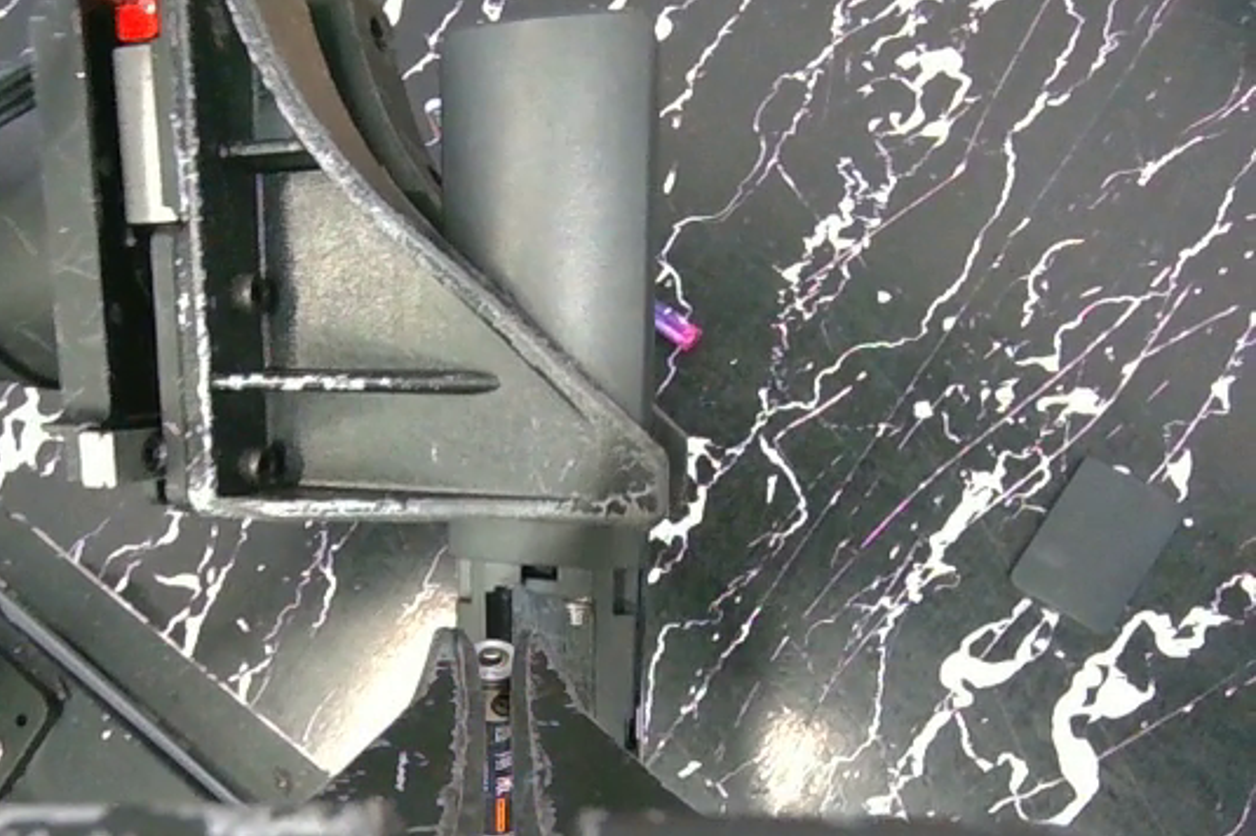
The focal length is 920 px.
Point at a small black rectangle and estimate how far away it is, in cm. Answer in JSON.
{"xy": [1106, 529], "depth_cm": 33.0}
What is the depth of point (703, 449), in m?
0.37
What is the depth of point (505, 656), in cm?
14.0
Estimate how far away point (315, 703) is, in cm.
39.4
